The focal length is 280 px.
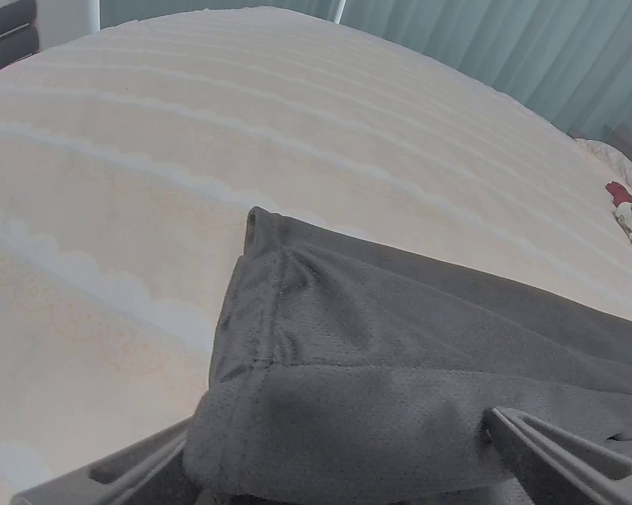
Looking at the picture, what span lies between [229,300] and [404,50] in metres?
1.083

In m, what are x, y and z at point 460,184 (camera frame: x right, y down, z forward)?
(0.129, -0.065, 0.232)

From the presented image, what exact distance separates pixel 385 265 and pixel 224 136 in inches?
5.91

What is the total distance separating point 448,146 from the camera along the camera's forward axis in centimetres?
28.9

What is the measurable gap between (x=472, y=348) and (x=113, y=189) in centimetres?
20.6

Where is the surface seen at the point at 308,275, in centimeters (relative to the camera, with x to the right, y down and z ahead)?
(-0.3, 1.0, 12.1)

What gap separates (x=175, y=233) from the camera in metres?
0.132

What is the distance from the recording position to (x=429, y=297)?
0.421ft

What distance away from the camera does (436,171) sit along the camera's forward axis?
236mm

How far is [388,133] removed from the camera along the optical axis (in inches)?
10.48

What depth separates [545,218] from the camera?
243 millimetres

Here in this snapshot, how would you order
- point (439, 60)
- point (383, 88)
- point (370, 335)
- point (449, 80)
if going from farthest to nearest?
point (439, 60) > point (449, 80) > point (383, 88) > point (370, 335)

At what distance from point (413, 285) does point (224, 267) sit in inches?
3.54

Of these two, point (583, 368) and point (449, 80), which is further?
point (449, 80)

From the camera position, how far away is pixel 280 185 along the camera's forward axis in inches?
6.77

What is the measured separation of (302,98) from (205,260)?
228 mm

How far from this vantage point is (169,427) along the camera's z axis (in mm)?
71

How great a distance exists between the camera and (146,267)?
0.116 meters

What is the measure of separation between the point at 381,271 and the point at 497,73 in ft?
5.274

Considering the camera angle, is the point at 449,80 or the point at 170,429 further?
the point at 449,80

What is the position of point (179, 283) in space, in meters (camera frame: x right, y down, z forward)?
(-0.058, 0.012, 0.115)

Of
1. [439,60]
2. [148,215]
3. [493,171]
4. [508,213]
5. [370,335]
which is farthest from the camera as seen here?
[439,60]

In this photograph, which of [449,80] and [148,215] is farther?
[449,80]
